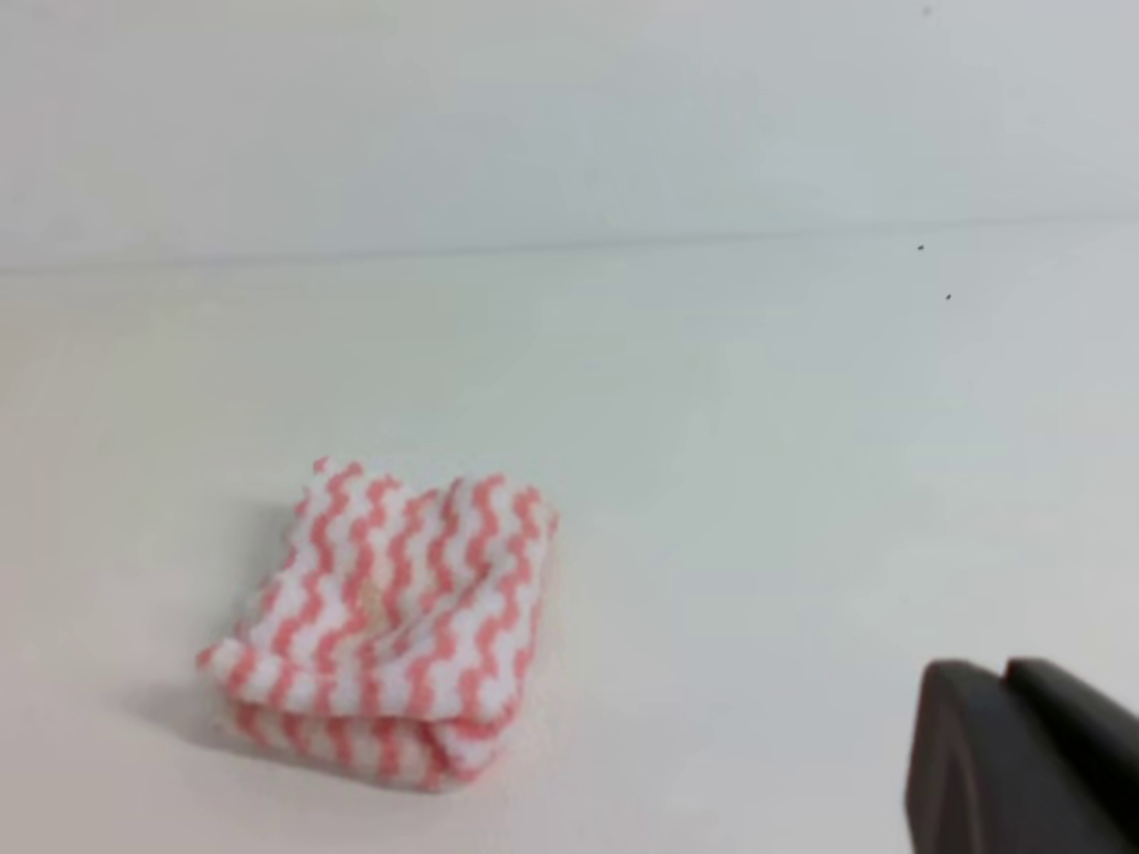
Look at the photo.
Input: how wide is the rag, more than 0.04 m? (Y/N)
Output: Y
